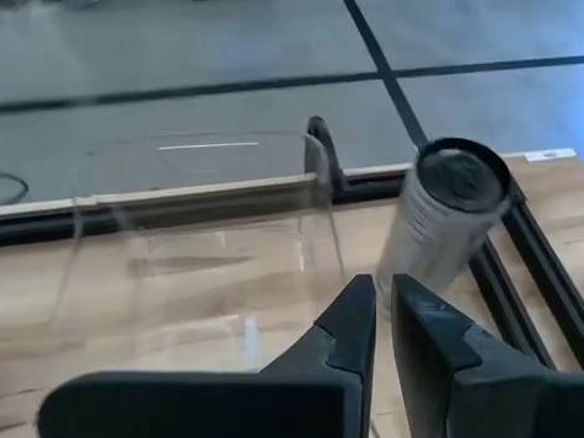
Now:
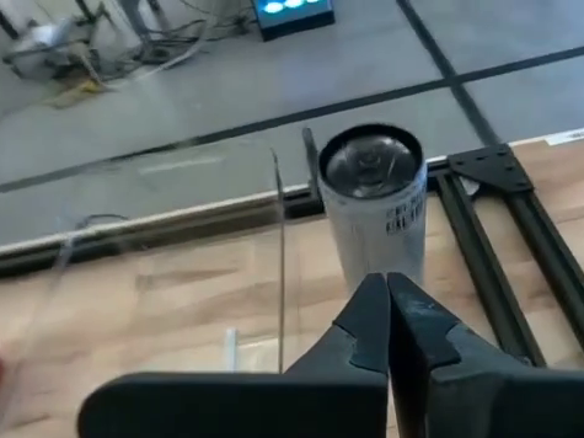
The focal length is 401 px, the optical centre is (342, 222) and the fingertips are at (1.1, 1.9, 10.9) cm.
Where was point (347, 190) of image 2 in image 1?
[447, 201]
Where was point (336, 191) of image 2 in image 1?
[438, 201]
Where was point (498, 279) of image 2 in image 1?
[504, 281]
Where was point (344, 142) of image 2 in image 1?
[433, 153]
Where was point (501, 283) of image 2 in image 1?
[506, 284]
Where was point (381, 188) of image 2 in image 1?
[476, 204]
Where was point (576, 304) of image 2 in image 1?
[565, 305]
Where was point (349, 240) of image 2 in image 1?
[426, 243]
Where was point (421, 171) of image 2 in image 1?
[508, 194]
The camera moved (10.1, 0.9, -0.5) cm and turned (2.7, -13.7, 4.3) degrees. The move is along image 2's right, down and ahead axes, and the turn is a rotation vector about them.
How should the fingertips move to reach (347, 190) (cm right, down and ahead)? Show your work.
In image 1: (447, 201)
Lens distortion: small
Corrected for the turn = (447, 201) rotated by (-2.7, 13.7, -4.3) degrees = (557, 206)
Shift in x = 557 - 347 = 210 px
Pixels from centre = 557 - 342 = 215 px
Depth = (focal length * move right - pixels from centre * move ahead) / shift = (401 * 10.1 - 215 * (-0.5)) / 210 = (4050.1 - (-107.5)) / 210 = 4157.6 / 210 = 19.8 cm
Right of the camera = (x - centre x) * depth / focal length = (347 - 342) * 19.8 / 401 = 0.2 cm
Down from the camera = (y - centre y) * depth / focal length = (190 - 222) * 19.8 / 401 = -1.6 cm
From the fingertips = (right, down, depth) - fingertips = (0.2, -1.6, 19.8) - (1.1, 1.9, 10.9) = (-0.9, -3.5, 8.9) cm
Is that point where the fingertips would close? no
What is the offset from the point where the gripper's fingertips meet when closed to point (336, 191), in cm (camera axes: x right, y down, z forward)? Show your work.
In image 1: (438, 201)
Lens distortion: small
Corrected for the turn = (438, 201) rotated by (-2.7, 13.7, -4.3) degrees = (546, 207)
Shift in x = 546 - 336 = 210 px
Pixels from centre = 546 - 342 = 204 px
Depth = (focal length * move right - pixels from centre * move ahead) / shift = (401 * 10.1 - 204 * (-0.5)) / 210 = (4050.1 - (-102)) / 210 = 4152.1 / 210 = 19.8 cm
Right of the camera = (x - centre x) * depth / focal length = (336 - 342) * 19.8 / 401 = -0.3 cm
Down from the camera = (y - centre y) * depth / focal length = (191 - 222) * 19.8 / 401 = -1.5 cm
From the fingertips = (right, down, depth) - fingertips = (-0.3, -1.5, 19.8) - (1.1, 1.9, 10.9) = (-1.4, -3.4, 8.9) cm
Is that point where the fingertips would close? no
